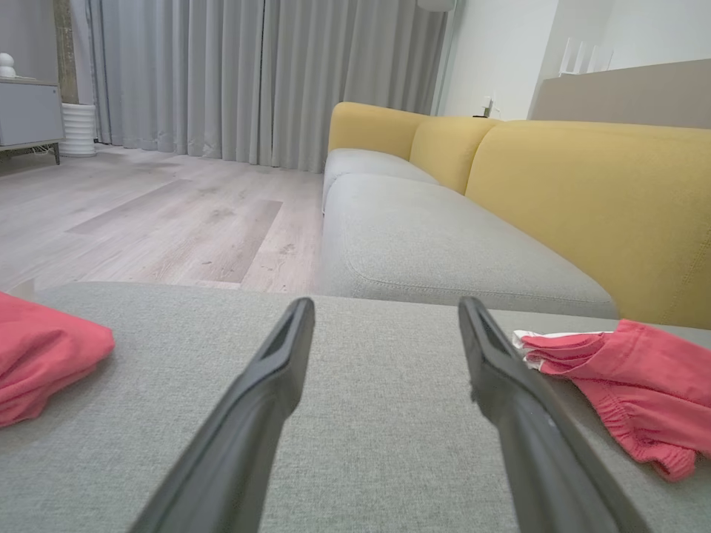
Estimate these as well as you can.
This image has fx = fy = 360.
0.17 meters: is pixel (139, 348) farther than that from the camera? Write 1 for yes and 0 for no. 1
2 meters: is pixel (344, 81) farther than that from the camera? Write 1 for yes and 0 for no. 1
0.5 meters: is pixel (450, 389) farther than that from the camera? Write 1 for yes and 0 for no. 0
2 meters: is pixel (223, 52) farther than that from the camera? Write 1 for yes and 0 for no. 1
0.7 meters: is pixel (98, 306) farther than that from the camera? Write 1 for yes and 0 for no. 0
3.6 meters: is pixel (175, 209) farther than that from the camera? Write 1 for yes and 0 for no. 0
